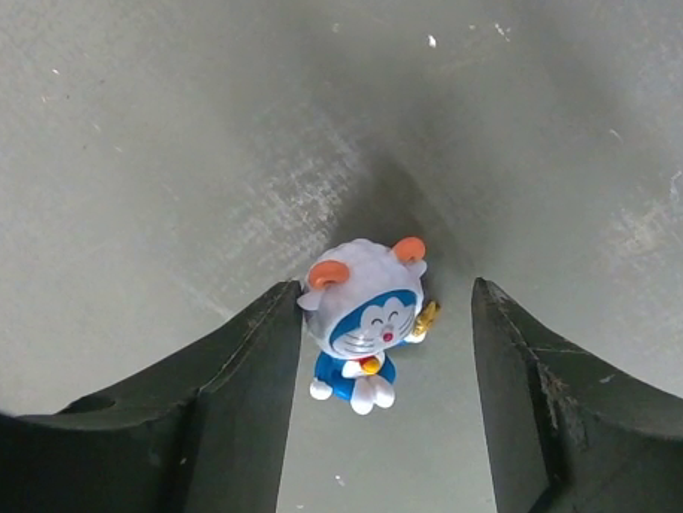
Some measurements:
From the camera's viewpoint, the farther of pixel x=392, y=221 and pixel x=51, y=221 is pixel x=51, y=221.
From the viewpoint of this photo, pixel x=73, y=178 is 181 millimeters away.
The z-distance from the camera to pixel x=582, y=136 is 134 millimeters.
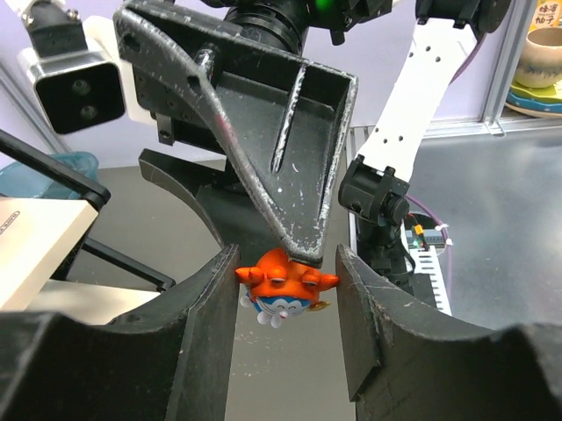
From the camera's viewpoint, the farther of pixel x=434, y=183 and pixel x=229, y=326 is pixel x=434, y=183.
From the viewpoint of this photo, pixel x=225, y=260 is 126 millimeters away.
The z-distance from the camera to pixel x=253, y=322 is 496 millimeters.
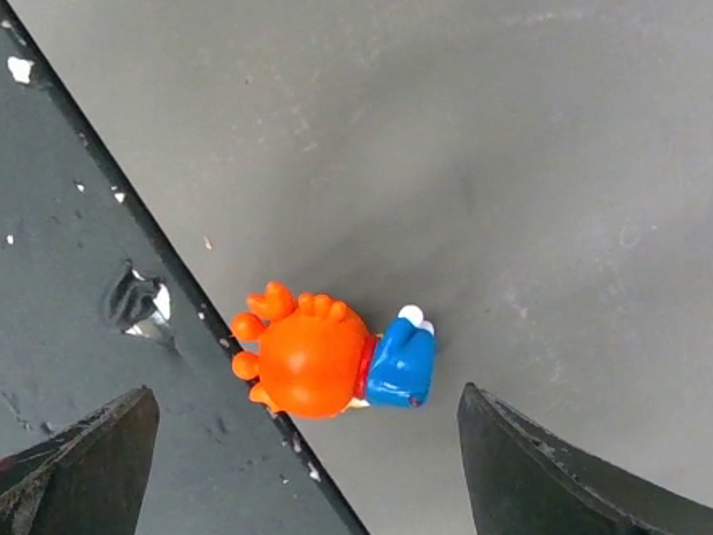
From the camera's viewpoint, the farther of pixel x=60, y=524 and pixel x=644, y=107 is pixel x=644, y=107.
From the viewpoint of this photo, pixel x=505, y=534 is 112 millimeters away.
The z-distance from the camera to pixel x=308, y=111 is 159 millimeters.
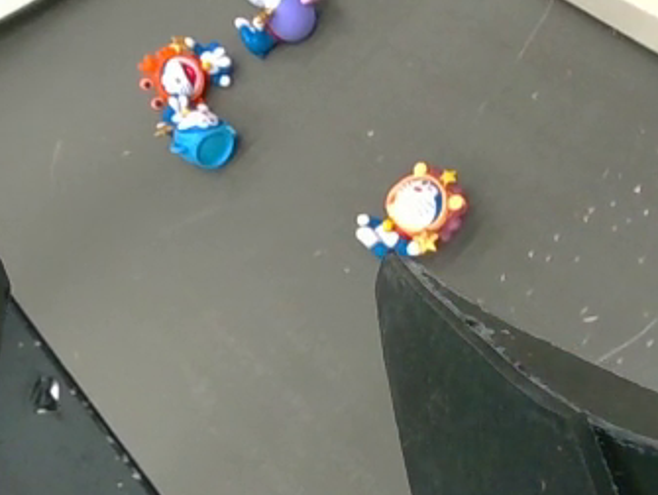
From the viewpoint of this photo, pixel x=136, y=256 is 402 millimeters away.
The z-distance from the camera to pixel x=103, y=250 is 408 millimeters.
